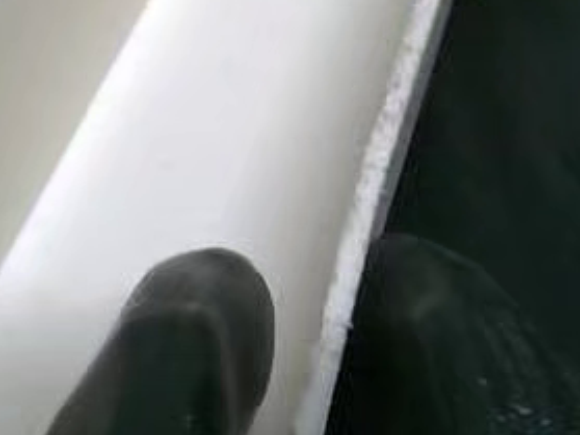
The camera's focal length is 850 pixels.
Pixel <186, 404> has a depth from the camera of 2.6 inches.
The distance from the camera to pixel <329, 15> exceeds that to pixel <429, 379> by 4.6 inches.
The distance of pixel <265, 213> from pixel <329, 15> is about 1.9 inches.
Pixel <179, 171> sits 6.8 inches from the camera.
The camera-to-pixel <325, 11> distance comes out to 7.2 inches.
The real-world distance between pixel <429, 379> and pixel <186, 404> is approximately 0.8 inches.
